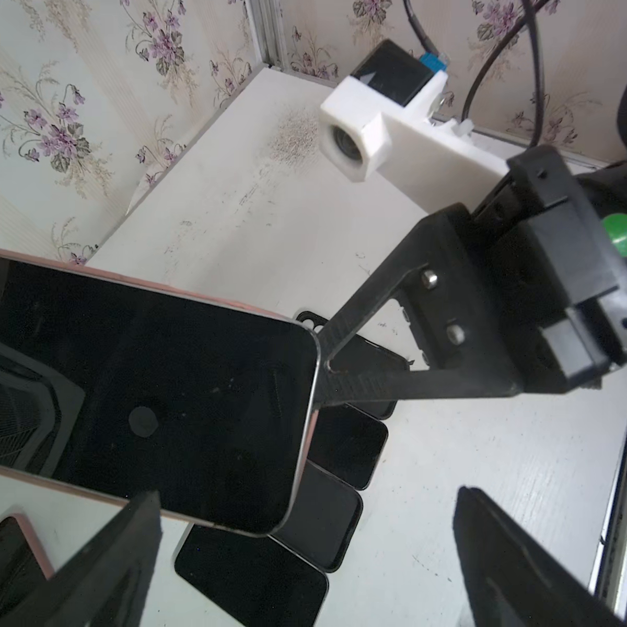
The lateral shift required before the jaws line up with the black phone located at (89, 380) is 8.2 centimetres left.
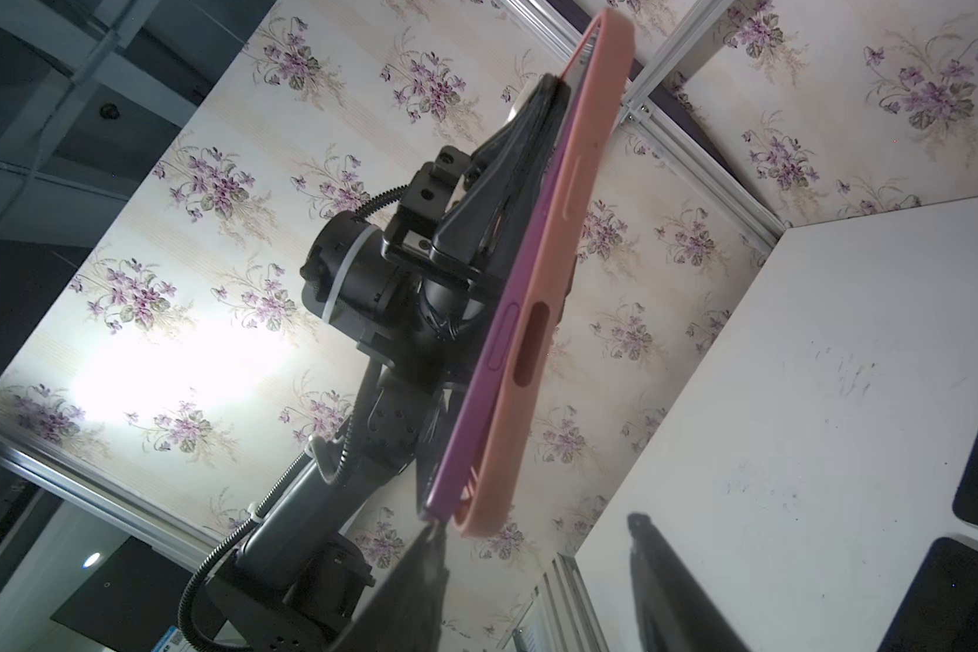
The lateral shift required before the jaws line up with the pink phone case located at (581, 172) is 1.3 centimetres right.
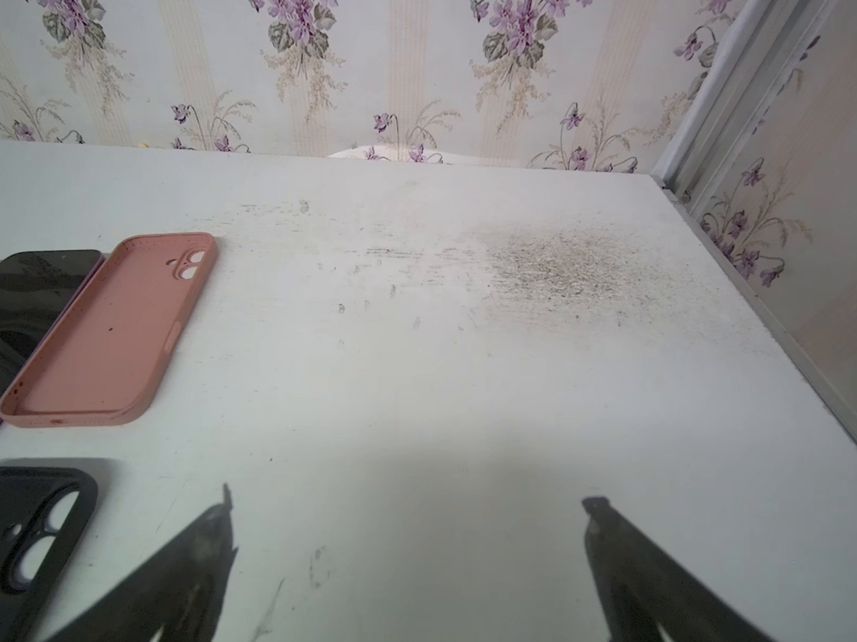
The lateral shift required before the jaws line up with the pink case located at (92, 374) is 18.6 centimetres left.
